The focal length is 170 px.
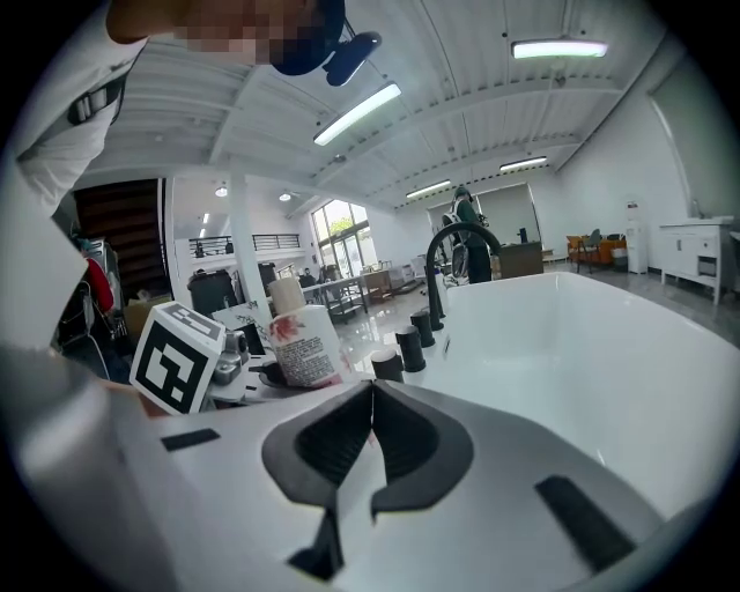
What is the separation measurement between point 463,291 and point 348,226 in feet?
15.502

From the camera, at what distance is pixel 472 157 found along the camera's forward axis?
123.45 inches

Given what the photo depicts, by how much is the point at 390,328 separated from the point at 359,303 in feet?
5.980

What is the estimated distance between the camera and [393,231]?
5.440 meters

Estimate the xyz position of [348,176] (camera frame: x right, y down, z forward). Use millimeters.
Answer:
(-574, -2660, 3426)

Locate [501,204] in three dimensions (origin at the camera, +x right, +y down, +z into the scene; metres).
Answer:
(3.927, -2.844, 4.347)

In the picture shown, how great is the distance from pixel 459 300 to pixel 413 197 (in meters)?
4.955

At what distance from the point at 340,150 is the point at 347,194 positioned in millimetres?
1469

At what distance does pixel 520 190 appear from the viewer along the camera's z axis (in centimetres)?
388.9

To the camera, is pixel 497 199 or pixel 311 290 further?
pixel 497 199

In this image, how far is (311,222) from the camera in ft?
17.523

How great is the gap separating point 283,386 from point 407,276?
564.2 centimetres

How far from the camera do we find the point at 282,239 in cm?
578.4

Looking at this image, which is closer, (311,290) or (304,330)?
(304,330)

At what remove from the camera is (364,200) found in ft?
14.931

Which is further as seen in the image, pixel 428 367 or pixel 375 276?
pixel 375 276

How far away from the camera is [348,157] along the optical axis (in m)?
2.595

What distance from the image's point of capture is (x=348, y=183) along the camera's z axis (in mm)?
3732

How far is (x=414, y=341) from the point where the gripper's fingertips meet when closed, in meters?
0.234

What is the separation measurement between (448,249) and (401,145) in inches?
147.20

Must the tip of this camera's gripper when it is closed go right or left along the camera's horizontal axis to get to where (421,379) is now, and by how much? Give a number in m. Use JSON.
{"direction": "right", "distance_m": 0.098}

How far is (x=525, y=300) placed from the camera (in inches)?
33.13

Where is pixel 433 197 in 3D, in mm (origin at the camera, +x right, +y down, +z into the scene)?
(1856, -3129, 4960)

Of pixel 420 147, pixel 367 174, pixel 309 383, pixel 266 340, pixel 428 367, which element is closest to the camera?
pixel 309 383

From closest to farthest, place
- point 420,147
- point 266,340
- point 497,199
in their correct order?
1. point 266,340
2. point 420,147
3. point 497,199

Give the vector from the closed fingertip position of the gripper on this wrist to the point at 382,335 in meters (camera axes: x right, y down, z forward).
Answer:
(0.110, 0.481, 2.175)

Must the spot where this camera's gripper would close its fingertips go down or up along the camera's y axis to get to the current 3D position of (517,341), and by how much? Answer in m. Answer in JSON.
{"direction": "down", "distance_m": 0.230}
